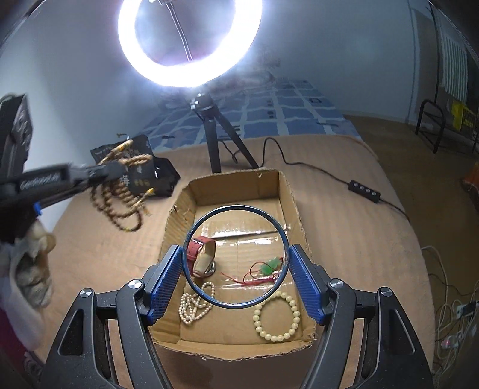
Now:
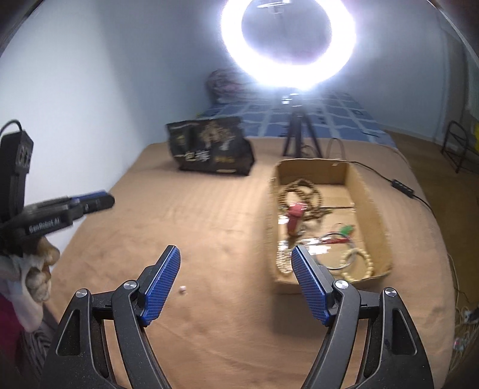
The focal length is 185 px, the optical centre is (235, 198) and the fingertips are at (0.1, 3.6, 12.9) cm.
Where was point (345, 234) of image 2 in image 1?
[267, 272]
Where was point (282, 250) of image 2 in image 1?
[185, 295]
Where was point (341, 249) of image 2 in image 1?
[259, 293]
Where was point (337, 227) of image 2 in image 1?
[259, 261]
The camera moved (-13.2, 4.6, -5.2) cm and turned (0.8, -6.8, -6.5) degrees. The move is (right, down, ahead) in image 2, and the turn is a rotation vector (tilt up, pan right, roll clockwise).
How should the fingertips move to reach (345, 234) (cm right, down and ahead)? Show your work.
Same point in image 1: (267, 272)
Lens distortion: too large to triangulate
Depth ≈ 27.7 cm
Right of the camera ≈ 19.1 cm
Down from the camera ≈ 6.2 cm
Offset = (right, down, depth) - fingertips = (19.1, 6.2, 27.7) - (0.1, 3.6, 12.9) = (19.0, 2.6, 14.8) cm
Between the fingers? no
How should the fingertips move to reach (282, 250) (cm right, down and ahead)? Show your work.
Same point in image 1: (185, 295)
Lens distortion: too large to triangulate
Depth ≈ 27.9 cm
Right of the camera ≈ 7.4 cm
Down from the camera ≈ 8.2 cm
Offset = (right, down, depth) - fingertips = (7.4, 8.2, 27.9) - (0.1, 3.6, 12.9) = (7.3, 4.6, 15.0) cm
Between the fingers? no
